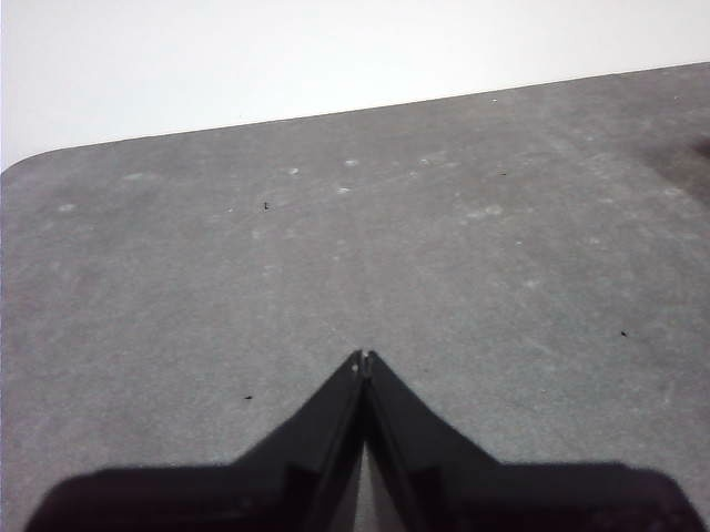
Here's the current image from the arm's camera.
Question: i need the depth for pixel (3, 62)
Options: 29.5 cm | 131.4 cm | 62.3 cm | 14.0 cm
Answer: 62.3 cm

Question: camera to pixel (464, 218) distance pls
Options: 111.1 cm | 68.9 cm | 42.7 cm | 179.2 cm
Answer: 42.7 cm

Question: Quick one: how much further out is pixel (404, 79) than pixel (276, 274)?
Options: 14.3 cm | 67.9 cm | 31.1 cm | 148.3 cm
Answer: 31.1 cm

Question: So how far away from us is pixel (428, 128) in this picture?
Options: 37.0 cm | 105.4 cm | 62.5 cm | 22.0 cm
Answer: 62.5 cm

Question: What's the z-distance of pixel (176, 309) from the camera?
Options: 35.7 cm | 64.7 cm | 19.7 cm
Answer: 35.7 cm

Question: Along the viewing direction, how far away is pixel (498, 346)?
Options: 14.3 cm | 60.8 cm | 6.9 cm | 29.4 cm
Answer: 29.4 cm

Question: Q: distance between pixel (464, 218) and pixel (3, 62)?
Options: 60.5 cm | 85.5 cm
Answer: 60.5 cm

